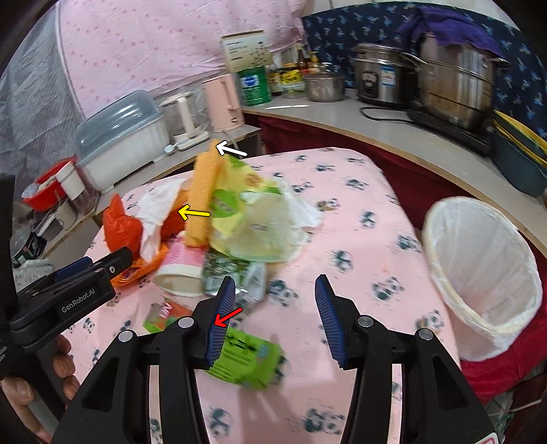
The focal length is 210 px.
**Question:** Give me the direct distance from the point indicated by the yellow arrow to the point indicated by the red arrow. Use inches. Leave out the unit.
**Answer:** 10.4

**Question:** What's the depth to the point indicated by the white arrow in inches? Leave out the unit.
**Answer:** 9.6

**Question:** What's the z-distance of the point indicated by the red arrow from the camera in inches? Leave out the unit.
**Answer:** 3.2

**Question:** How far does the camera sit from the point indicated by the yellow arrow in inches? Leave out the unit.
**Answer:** 12.0

